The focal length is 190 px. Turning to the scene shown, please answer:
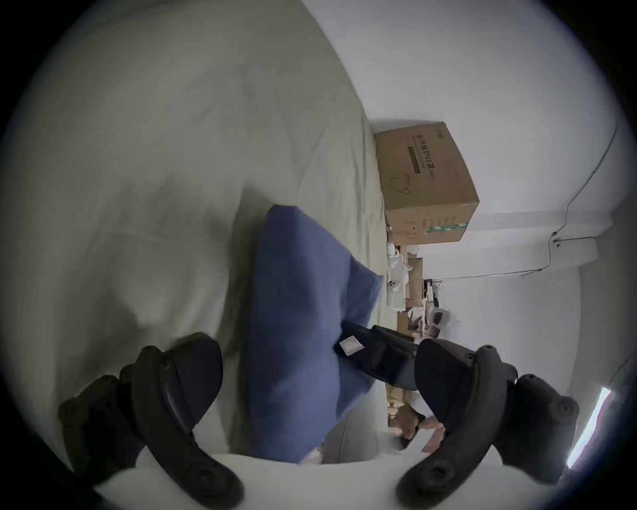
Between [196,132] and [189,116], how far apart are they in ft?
0.042

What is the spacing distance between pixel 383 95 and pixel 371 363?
46.20 inches

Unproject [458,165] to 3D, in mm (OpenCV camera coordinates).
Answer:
(723, -465, 730)

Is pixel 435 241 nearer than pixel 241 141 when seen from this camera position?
No

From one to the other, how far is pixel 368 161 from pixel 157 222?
66.2 cm

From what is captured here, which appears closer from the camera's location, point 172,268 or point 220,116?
point 172,268

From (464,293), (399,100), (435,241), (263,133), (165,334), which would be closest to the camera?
(165,334)

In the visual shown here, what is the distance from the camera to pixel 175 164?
71 millimetres

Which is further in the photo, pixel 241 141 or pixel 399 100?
pixel 399 100

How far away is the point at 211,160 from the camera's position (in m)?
0.092

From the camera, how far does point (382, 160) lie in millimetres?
941

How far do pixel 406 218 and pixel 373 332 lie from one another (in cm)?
86.0

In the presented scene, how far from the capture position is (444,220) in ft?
2.810

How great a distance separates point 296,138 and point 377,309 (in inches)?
17.39

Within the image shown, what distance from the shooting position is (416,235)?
3.513 feet

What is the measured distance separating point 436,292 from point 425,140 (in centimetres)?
225.1

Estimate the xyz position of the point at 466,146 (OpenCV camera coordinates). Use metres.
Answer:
(1.044, -0.772, 0.909)

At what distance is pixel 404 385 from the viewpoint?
0.493 ft

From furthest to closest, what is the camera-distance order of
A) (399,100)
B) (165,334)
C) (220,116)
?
(399,100)
(220,116)
(165,334)

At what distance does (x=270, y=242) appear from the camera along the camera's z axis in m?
0.104

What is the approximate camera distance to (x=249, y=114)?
4.61 inches

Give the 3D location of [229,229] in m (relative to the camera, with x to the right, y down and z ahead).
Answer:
(-0.054, -0.016, 0.105)

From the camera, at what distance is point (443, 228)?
3.075ft
